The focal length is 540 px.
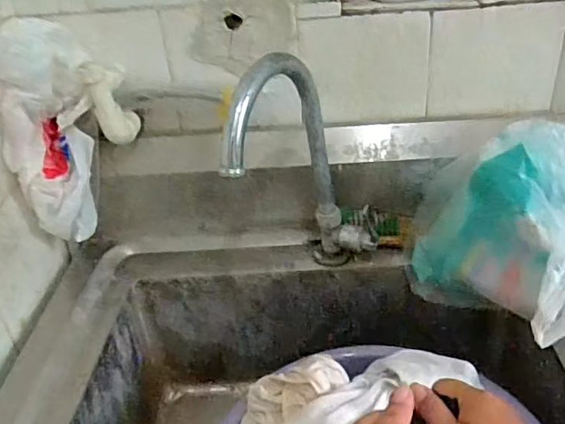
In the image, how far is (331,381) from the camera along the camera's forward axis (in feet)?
1.690

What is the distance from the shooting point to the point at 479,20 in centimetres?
59.5

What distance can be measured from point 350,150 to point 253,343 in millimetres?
276

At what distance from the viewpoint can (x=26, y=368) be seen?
1.748 ft

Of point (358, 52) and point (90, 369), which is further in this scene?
point (358, 52)

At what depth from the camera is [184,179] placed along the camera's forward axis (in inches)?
26.17

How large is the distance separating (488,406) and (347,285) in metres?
0.289

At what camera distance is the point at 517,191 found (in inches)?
17.27

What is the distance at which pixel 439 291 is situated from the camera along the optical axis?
58.6 cm

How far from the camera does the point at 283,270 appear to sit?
0.638m

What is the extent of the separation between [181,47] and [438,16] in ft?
0.969

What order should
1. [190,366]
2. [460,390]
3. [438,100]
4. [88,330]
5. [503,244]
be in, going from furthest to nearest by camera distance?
1. [190,366]
2. [438,100]
3. [88,330]
4. [503,244]
5. [460,390]

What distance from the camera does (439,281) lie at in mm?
571

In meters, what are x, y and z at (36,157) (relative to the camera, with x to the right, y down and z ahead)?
(-0.255, -0.057, 0.572)

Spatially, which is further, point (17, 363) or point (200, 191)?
point (200, 191)

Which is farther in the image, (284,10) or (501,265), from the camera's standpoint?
(284,10)

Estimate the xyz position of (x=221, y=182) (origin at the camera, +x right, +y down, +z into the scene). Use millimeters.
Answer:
(-75, -36, 667)

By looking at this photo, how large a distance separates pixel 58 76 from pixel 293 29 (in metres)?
0.260

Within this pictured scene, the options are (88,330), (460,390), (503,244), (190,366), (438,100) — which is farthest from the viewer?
(190,366)

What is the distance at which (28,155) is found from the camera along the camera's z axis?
0.569 meters

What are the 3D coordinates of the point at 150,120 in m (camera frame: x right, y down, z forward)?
(-0.160, -0.112, 0.663)

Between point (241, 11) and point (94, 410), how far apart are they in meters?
0.449

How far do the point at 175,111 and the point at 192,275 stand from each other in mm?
202
